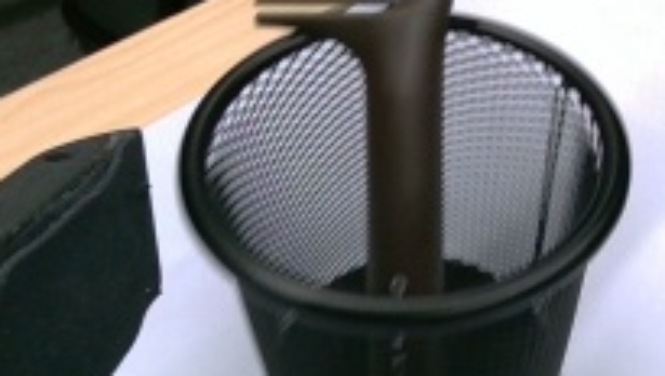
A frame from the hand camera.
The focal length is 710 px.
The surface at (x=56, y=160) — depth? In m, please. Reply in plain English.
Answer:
About 0.093 metres from the camera.
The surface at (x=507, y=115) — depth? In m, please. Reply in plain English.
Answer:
About 0.173 metres from the camera.
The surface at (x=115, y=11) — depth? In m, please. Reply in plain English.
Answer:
About 0.809 metres from the camera.
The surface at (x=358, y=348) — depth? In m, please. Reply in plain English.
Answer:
About 0.127 metres from the camera.
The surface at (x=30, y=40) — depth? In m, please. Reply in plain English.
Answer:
About 1.585 metres from the camera.
